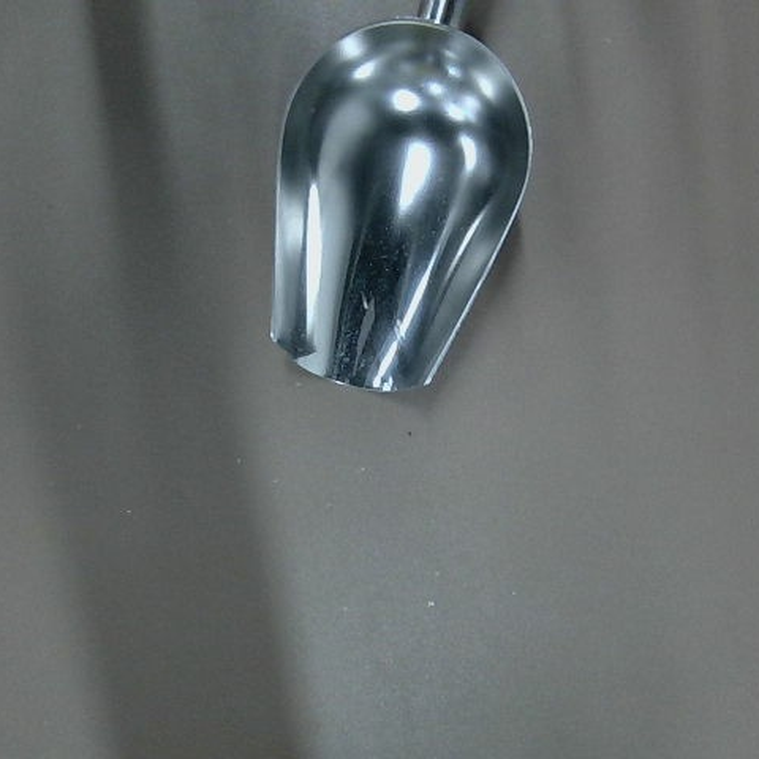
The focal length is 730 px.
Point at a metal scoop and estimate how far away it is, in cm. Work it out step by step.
Pixel: (399, 222)
Opposite edges: (277, 189), (520, 200)
Span in pixels = sqrt((520 - 277)**2 + (200 - 189)**2) = 243 px
Actual span ~ 9.7 cm
Distance from the camera = focal length * actual span / span in pixels = 730 * 9.7 / 243 = 29.1 cm
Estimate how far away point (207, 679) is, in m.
0.33
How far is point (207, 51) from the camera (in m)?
0.31
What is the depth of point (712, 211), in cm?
32.6
